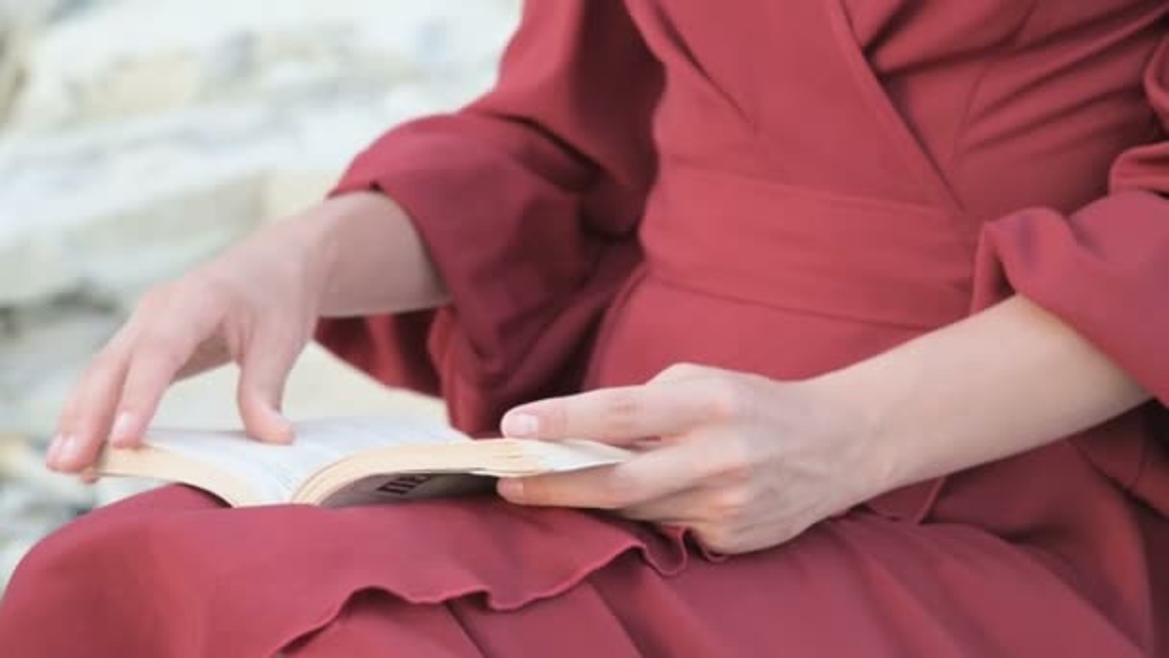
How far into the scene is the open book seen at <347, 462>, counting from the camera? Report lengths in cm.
The range from the camera to the open book seen at <347, 462> is 117.9cm.
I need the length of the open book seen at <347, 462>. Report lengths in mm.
The span of the open book seen at <347, 462> along its longest direction is 230mm.
